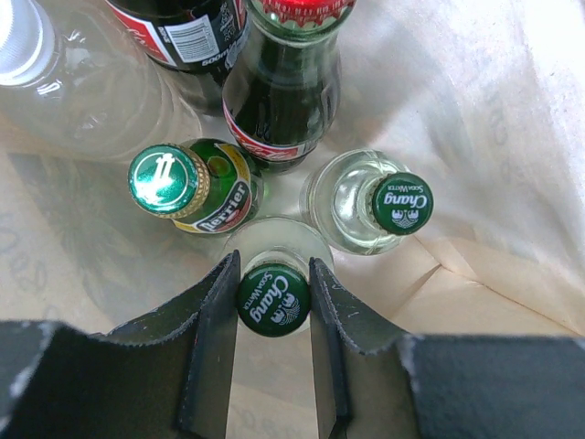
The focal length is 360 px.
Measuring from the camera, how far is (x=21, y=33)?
0.349ft

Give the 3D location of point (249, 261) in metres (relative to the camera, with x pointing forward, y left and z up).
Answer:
(0.156, 0.018, -0.017)

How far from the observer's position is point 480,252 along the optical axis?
242 mm

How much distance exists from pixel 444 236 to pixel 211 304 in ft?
0.771

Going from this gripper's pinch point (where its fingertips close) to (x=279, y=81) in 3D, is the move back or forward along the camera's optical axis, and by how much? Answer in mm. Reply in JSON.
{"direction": "back", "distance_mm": 33}

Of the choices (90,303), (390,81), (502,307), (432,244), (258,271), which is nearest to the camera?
(258,271)

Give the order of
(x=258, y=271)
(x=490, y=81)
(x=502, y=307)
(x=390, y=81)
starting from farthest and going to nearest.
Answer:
(x=502, y=307) → (x=390, y=81) → (x=490, y=81) → (x=258, y=271)

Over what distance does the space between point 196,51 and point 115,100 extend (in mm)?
43

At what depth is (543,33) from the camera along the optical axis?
0.351ft

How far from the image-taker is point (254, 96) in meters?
0.134

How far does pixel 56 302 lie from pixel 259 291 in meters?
0.093

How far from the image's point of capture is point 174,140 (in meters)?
0.224

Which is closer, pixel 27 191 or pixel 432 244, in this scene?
pixel 27 191

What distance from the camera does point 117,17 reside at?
148mm

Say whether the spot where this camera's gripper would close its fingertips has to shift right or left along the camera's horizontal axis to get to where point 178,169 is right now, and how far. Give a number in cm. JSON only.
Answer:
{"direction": "left", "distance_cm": 3.4}

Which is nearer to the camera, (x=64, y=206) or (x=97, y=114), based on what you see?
(x=97, y=114)

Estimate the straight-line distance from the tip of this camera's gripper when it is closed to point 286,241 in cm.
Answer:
2.2

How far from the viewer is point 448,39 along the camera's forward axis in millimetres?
142

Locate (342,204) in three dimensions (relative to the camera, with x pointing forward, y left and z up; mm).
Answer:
(189, -27, 9)

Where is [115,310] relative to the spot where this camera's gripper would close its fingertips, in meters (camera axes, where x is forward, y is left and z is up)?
(0.020, 0.078, -0.025)

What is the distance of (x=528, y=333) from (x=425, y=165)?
11.4 cm

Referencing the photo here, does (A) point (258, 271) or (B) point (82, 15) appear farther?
(B) point (82, 15)

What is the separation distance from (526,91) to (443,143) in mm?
72

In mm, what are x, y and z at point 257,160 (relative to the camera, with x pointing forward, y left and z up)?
(225, 21, 38)

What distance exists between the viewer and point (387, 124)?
23.3 cm

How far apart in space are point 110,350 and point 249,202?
0.183 meters

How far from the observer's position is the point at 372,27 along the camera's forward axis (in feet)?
0.554
